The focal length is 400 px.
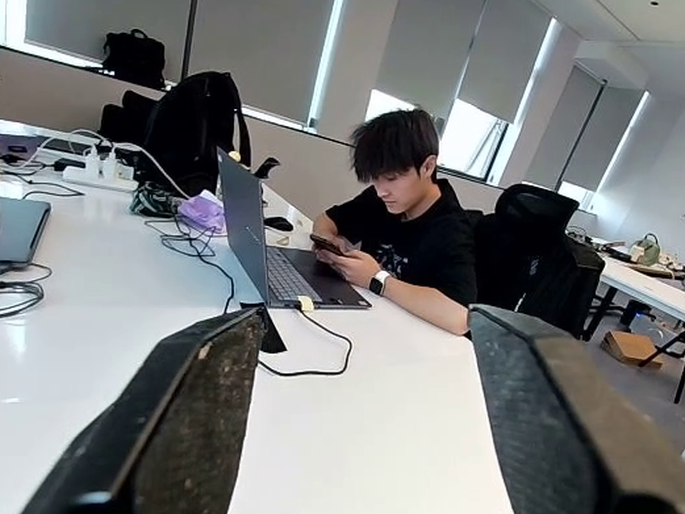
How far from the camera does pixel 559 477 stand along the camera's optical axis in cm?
5.7

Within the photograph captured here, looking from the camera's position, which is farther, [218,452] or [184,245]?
[184,245]

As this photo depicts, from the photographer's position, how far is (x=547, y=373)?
62 millimetres

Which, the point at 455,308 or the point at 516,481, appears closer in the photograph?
the point at 516,481

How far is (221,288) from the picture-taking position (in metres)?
0.78

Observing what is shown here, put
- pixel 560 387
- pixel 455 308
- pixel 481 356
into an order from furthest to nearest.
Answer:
pixel 455 308, pixel 481 356, pixel 560 387

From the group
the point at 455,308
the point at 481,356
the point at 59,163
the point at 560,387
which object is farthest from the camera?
the point at 59,163

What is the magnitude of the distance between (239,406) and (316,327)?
2.108 ft

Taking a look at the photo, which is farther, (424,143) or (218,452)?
(424,143)

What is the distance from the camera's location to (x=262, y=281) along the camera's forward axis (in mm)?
746

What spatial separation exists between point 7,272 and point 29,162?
684 mm

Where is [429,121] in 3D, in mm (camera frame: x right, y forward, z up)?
(204, 958, 314)

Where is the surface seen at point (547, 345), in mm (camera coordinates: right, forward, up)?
(36, 68, -16)

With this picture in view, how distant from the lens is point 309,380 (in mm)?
571

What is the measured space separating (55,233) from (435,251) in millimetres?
801

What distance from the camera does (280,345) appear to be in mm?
632

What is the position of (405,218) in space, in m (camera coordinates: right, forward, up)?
(0.165, 1.041, 0.098)

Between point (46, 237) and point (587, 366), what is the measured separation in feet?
3.10

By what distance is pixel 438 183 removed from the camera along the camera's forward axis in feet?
3.40

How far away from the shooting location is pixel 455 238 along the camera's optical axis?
94.6 centimetres

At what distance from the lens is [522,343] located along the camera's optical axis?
7.0 centimetres

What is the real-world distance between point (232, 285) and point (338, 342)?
25.1 centimetres
